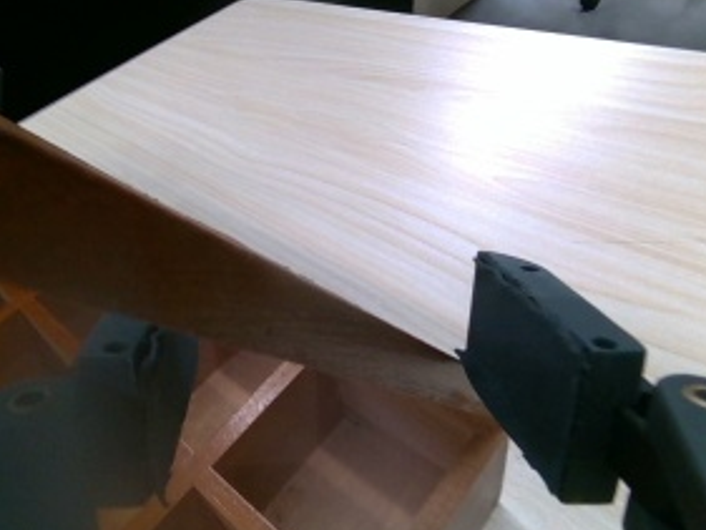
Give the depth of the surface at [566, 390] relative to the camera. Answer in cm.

7.6 centimeters

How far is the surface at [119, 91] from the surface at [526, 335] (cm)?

50.7 centimeters

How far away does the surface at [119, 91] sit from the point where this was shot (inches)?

19.4 inches

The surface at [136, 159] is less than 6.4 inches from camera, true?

no

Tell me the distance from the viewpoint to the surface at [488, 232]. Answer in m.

0.293 meters

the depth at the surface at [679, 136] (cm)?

32.8 centimeters

